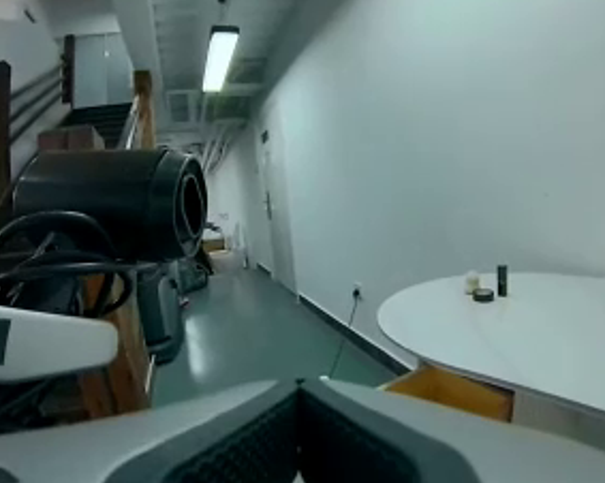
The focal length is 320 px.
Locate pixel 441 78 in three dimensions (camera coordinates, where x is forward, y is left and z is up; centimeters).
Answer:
(109.5, -54.6, 63.0)

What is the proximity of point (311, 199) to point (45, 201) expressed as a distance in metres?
2.337

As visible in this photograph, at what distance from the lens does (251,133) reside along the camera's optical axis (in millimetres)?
3888

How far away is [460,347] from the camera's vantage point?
1.767 feet

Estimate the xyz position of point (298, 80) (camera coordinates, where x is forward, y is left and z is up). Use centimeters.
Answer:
(236.4, 3.2, 129.0)

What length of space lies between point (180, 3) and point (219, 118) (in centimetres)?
213.6

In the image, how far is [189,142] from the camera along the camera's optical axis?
4.698 meters

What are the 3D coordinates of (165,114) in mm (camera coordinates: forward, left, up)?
(3599, 1709, 1567)

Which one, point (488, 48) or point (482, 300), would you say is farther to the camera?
point (488, 48)

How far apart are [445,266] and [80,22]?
619.0 cm

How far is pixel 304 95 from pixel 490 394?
2.284m

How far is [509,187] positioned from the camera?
3.023 ft

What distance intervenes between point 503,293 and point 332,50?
5.787 ft

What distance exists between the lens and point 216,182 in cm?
539.8

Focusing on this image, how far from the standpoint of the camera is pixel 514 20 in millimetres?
755

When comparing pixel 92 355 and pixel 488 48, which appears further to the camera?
pixel 488 48

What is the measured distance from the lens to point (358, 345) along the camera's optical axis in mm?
2089

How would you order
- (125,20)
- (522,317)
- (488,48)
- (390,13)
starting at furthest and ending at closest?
(125,20)
(390,13)
(488,48)
(522,317)

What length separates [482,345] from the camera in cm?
52.9

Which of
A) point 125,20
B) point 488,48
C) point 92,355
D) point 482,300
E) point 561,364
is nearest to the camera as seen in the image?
point 92,355

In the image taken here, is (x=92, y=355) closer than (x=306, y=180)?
Yes

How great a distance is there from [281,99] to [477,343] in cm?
273.7

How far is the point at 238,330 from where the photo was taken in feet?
8.615
